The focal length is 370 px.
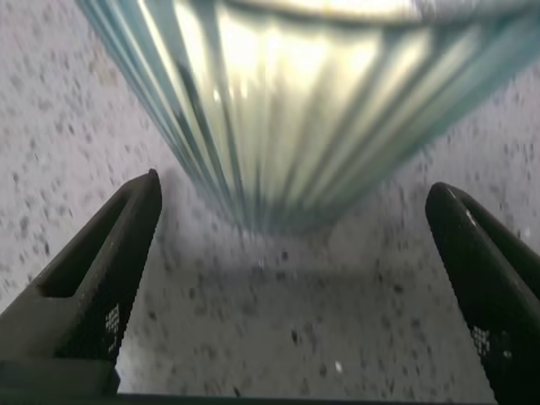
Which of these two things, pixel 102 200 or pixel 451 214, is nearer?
pixel 451 214

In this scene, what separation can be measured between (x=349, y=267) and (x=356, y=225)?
0.052 ft

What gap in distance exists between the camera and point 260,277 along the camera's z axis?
128mm

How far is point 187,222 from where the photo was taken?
0.133 metres

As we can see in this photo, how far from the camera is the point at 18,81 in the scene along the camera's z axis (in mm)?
147

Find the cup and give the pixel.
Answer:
(298, 101)

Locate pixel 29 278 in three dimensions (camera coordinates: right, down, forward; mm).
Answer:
(-83, 26, 123)

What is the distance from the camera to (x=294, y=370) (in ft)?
0.393

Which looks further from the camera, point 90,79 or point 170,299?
point 90,79

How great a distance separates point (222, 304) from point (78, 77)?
110 millimetres

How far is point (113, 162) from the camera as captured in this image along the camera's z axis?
0.454ft

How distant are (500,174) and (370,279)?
7.0cm

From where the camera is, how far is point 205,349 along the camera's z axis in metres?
0.120

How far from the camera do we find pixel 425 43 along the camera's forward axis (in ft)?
0.545

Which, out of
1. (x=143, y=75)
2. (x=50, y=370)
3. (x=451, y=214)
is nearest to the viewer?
(x=50, y=370)

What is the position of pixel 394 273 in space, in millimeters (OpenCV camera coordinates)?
(45, 26, 132)

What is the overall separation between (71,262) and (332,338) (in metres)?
0.085

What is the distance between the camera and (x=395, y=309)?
0.420 feet
